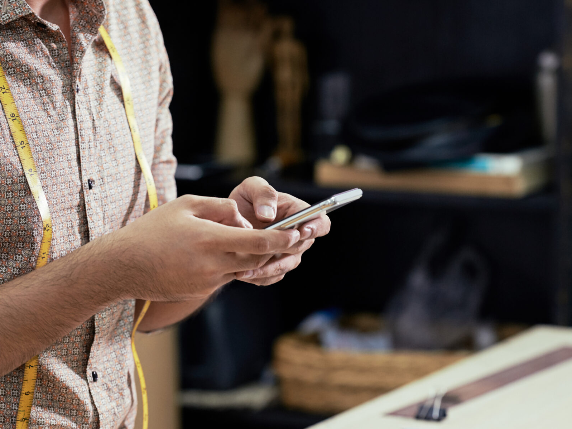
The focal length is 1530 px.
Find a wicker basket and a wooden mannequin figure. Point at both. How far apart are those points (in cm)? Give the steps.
Wicker basket: pixel (346, 373), depth ≈ 249.9 cm
Wooden mannequin figure: pixel (288, 88), depth ≈ 266.3 cm
Offset across the image ≈ 49.9 cm
Depth offset = 266.3 - 249.9 = 16.4 cm
Total distance = √(offset across the image² + depth offset²) = √(49.9² + 16.4²) = 52.5 cm
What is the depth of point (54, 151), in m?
1.39
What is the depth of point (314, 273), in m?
2.81
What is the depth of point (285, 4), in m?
2.69
